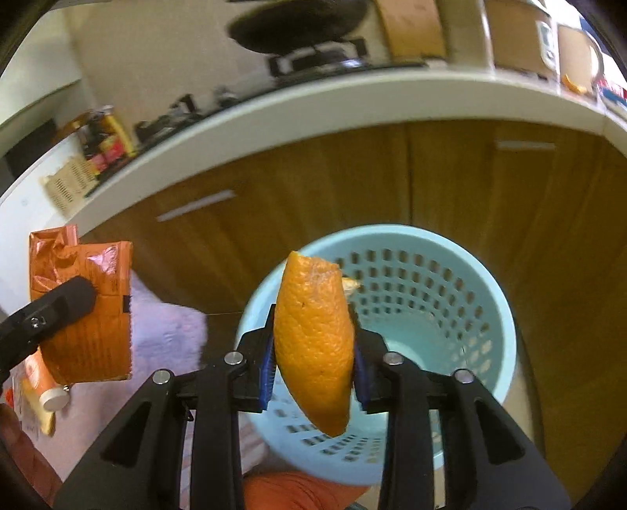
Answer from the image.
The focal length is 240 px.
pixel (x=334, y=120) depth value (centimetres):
21.9
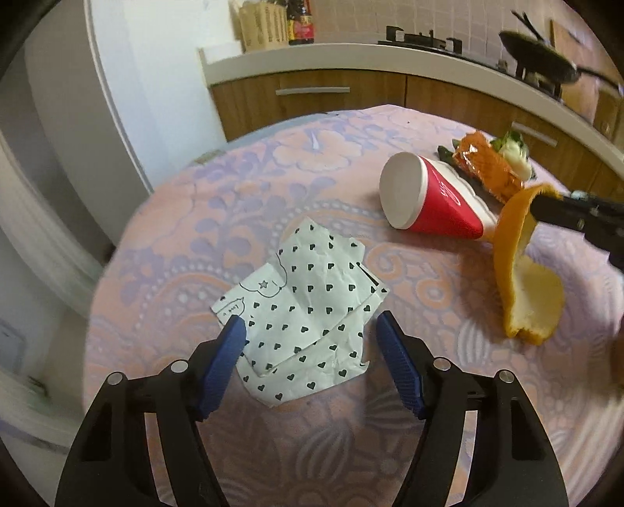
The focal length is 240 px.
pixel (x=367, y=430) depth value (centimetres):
8.9
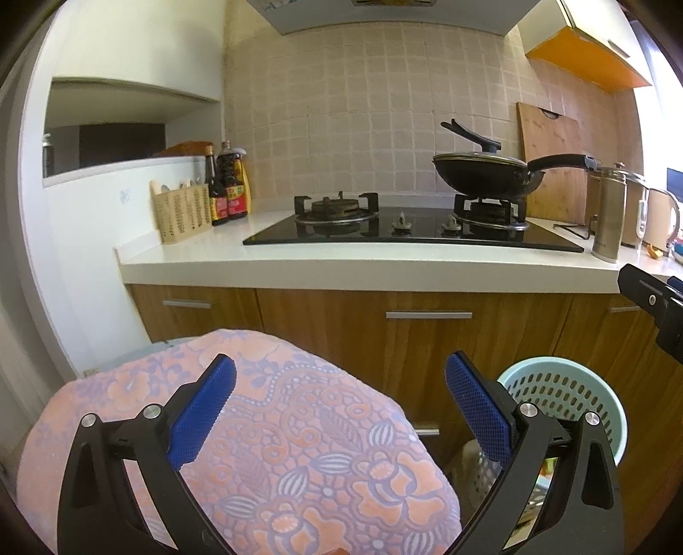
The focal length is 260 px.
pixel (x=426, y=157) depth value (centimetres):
80.4
